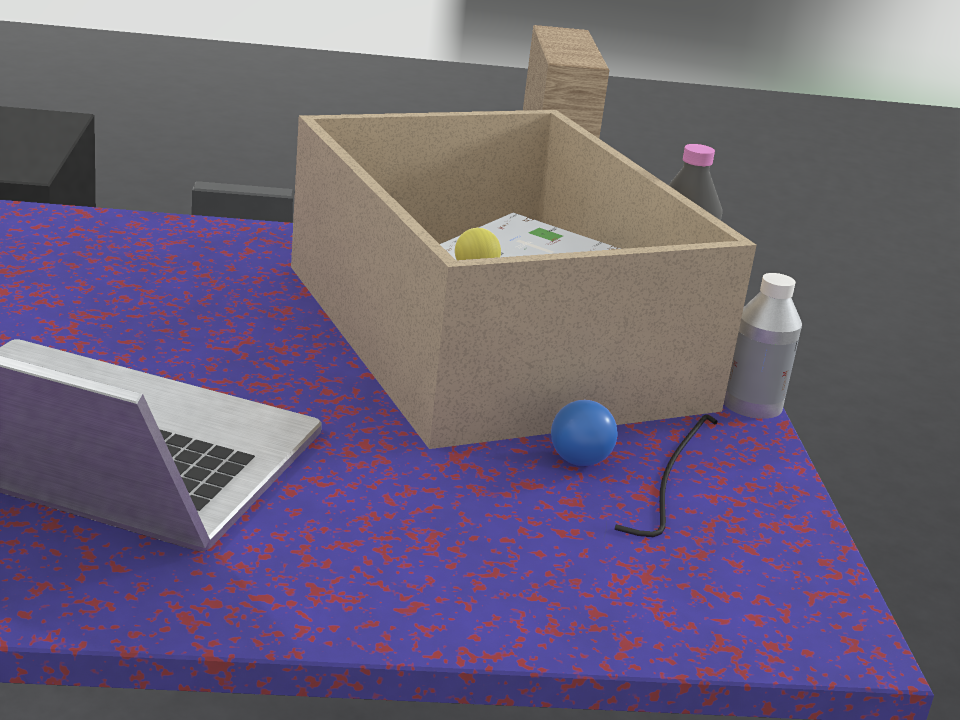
1. For the bottle at pixel (764, 350), is its width over 80 mm? Reply YES or NO.
NO.
2. Looking at the ball at pixel (584, 433), how wide is it (mm)? Roughly is fine. Leave out the unit.
55
3. Longest visible extent of the bottle at pixel (764, 350) (mm)? Roughly is fine. Leave out the unit.
138
4. ok so the laptop and the bottle at pixel (764, 350), which one is further away from the camera in this shot
bottle
5. Tell me the distance between the laptop at pixel (125, 451) and the bottle at pixel (764, 350). Give it in mm. Roughly is fine. Leave out the unit.
617
